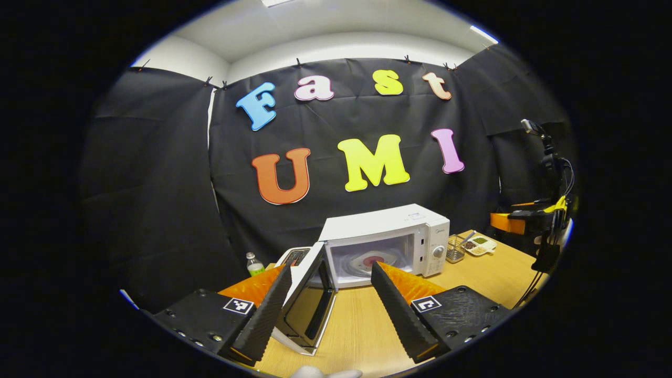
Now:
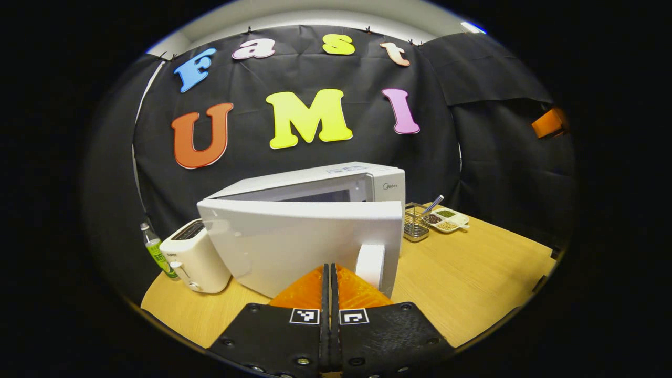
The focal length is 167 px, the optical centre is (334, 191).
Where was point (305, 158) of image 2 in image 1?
[373, 199]
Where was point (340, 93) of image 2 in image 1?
[397, 138]
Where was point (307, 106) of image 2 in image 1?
[373, 153]
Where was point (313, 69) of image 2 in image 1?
[372, 113]
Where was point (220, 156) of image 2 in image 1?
[304, 195]
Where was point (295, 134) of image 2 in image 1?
[365, 179]
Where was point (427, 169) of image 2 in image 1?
[469, 200]
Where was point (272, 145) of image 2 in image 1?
[347, 188]
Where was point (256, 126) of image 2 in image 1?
[332, 170]
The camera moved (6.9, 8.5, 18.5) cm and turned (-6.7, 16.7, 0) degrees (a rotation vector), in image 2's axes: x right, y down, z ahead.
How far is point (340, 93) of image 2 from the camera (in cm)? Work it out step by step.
Same point in image 1: (397, 138)
Lens distortion: too large to triangulate
Depth by eye ≈ 62.3 cm
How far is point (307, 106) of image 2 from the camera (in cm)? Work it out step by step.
Same point in image 1: (373, 153)
Lens distortion: too large to triangulate
Depth by eye ≈ 59.9 cm
